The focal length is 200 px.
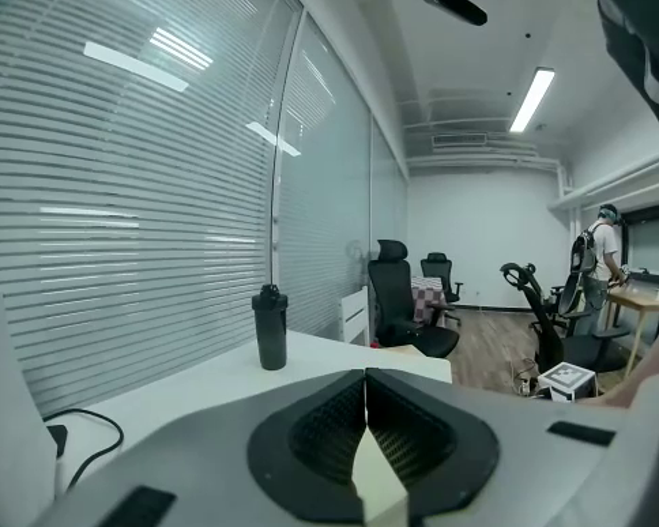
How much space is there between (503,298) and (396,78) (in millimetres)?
3740

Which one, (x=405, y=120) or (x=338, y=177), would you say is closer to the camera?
(x=338, y=177)

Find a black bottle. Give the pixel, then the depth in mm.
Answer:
(270, 328), 477 mm

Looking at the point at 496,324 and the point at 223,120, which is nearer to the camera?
the point at 223,120

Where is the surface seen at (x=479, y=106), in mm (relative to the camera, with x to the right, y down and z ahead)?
(2075, -2306, 2053)

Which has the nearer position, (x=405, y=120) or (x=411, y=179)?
(x=405, y=120)

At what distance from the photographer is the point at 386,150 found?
2092 mm

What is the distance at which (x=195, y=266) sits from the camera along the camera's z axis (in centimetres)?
51.8

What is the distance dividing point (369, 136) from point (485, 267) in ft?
9.381

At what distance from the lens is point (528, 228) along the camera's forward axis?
2493 mm

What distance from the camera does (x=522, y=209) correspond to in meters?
2.540

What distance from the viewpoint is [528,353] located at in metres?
1.532

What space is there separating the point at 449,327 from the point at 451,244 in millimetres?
1473

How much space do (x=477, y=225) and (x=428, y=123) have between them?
1.862m

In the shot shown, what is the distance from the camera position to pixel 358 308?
1.111 metres

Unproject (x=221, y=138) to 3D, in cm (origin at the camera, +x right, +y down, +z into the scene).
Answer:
(-33.7, -37.6, 54.7)

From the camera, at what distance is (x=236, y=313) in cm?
63.1

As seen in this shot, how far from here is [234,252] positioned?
2.065ft
